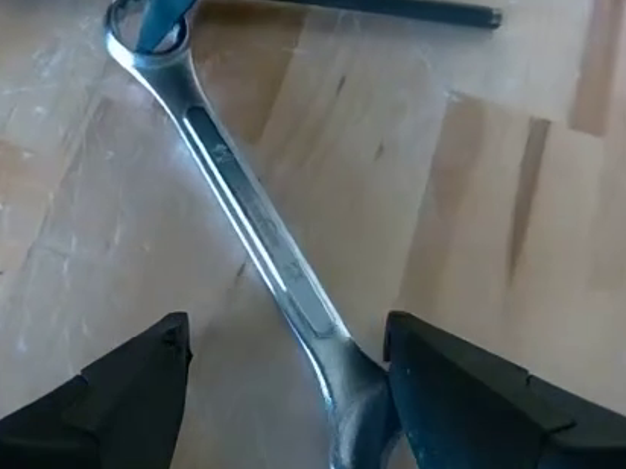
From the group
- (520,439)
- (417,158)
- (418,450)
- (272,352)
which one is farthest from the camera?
(417,158)

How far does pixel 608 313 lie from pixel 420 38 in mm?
87

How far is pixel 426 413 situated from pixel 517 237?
61 mm

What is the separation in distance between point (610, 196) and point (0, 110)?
16.0 cm

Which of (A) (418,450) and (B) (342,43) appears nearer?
(A) (418,450)

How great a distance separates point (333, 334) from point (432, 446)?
0.035 meters

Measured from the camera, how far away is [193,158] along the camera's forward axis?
0.404 ft

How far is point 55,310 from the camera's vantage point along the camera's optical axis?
0.107m

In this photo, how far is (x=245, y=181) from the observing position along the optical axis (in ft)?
0.399

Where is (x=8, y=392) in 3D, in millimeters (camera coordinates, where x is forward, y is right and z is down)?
(100, -67, 35)

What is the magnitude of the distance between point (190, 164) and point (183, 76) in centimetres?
2.4

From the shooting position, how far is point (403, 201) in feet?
0.422

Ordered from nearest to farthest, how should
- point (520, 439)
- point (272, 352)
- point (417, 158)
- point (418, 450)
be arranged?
1. point (520, 439)
2. point (418, 450)
3. point (272, 352)
4. point (417, 158)

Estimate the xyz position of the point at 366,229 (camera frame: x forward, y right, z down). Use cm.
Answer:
(12.5, 1.3, -0.1)

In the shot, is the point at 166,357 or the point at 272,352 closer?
the point at 166,357

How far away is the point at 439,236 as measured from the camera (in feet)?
0.418

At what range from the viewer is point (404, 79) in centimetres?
14.0

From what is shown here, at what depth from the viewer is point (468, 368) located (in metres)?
0.080

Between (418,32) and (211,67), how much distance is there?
5.9 cm

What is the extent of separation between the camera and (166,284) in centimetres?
11.3

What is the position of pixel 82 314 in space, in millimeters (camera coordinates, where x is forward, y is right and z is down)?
(107, -53, 19)

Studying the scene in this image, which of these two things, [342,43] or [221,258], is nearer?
[221,258]

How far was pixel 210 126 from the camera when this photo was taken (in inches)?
4.88
